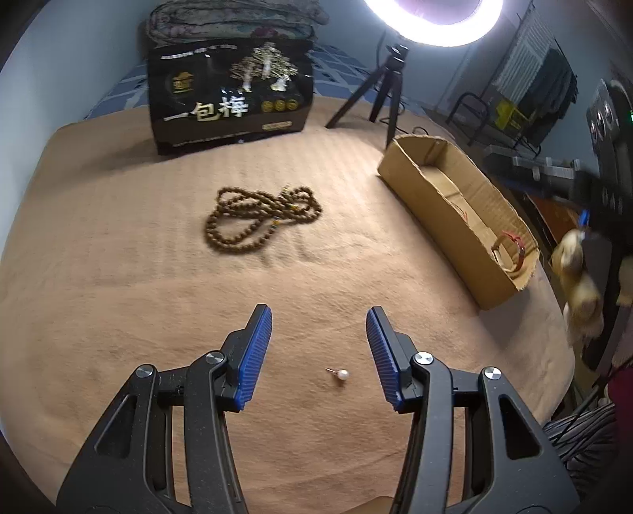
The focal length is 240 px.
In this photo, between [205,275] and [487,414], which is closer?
[487,414]

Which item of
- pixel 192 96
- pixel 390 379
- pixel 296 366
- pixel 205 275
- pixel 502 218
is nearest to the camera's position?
pixel 390 379

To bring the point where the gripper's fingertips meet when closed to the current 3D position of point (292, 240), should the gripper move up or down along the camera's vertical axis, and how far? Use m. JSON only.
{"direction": "up", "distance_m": 0.044}

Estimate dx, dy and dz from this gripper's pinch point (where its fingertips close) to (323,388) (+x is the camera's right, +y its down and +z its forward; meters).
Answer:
(0.005, 0.078, 0.043)

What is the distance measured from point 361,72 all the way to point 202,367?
1093 millimetres

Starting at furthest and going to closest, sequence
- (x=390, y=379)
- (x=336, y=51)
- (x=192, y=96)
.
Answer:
(x=336, y=51) > (x=192, y=96) > (x=390, y=379)

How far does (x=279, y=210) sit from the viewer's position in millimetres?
252

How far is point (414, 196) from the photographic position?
292mm

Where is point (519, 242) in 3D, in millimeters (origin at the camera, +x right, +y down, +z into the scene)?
(282, -10, 254)

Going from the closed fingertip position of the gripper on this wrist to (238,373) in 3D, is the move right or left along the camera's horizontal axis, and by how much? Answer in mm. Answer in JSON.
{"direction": "left", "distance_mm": 25}

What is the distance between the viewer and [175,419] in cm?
12.9

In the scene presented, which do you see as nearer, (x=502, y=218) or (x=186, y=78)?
(x=186, y=78)

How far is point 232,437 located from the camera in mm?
135

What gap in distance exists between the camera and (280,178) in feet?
0.955

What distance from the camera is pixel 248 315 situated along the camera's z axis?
7.60 inches

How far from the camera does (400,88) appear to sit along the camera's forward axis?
32.4 cm

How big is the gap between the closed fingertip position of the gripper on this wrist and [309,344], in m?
0.076

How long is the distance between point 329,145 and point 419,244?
0.205 metres

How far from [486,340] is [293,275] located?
247 millimetres

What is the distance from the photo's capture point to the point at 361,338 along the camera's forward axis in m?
0.206

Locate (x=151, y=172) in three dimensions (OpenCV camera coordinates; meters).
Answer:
(-0.211, -0.097, 0.247)

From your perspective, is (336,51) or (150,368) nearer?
(150,368)

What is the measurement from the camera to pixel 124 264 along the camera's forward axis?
18.1cm

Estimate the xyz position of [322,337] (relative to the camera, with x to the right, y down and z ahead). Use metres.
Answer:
(0.004, 0.075, 0.198)

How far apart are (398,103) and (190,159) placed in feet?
1.101

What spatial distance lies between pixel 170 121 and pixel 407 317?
13.88 inches

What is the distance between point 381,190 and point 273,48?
0.830 ft
